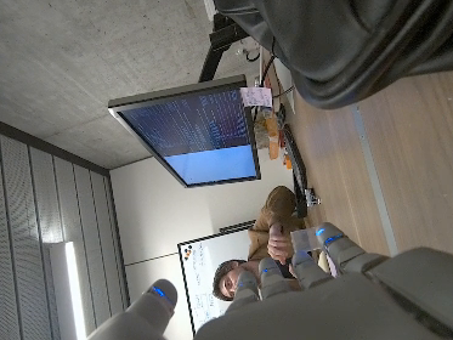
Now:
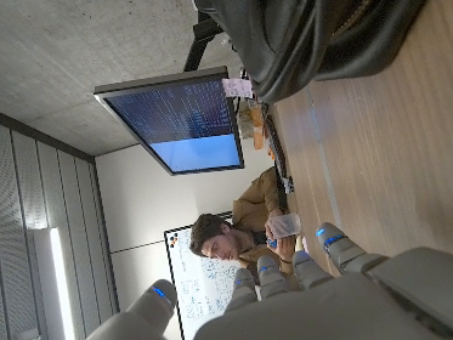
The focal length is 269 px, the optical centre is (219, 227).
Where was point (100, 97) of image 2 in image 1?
[114, 111]
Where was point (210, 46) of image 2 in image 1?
[225, 57]
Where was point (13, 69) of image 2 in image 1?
[31, 87]
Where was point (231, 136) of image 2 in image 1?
[248, 147]
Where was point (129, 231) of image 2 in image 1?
[143, 243]
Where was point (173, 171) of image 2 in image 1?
[187, 184]
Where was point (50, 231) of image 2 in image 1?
[65, 244]
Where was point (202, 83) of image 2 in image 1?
[218, 93]
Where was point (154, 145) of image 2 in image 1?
[168, 157]
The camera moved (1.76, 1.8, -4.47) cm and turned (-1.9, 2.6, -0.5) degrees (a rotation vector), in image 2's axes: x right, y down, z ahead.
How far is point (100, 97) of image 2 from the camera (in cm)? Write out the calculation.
In image 1: (114, 111)
Lens distortion: small, but non-square pixels can throw off triangulation
Estimated depth ≈ 76.2 cm
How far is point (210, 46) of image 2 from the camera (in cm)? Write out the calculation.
In image 1: (225, 57)
Lens distortion: small, but non-square pixels can throw off triangulation
Estimated depth ≈ 159.6 cm
